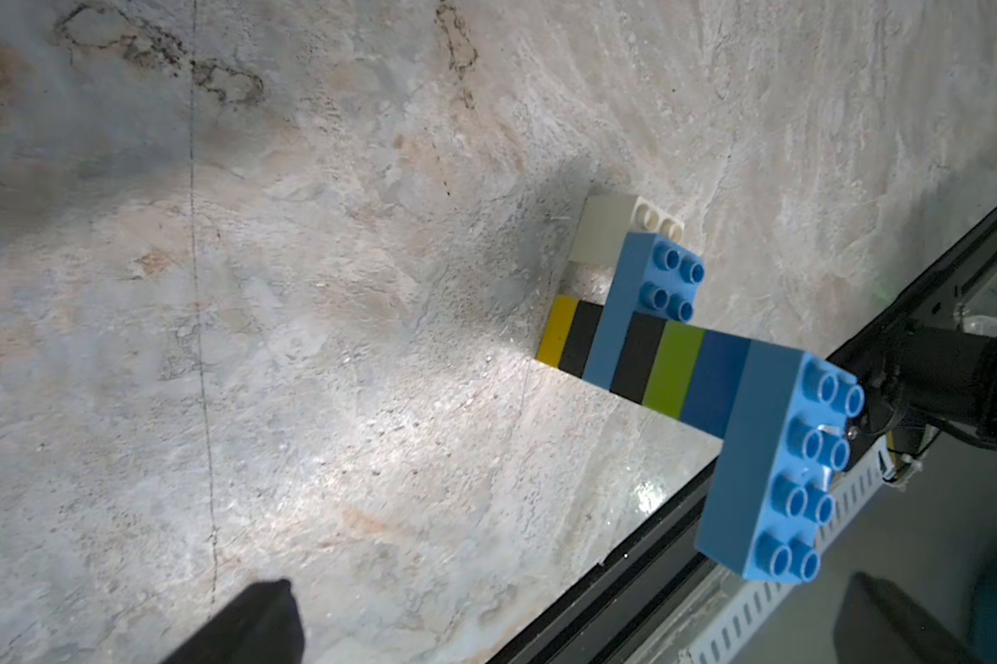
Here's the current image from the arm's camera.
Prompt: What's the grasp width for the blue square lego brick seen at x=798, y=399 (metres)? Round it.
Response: 0.03 metres

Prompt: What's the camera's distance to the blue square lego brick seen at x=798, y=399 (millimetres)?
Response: 163 millimetres

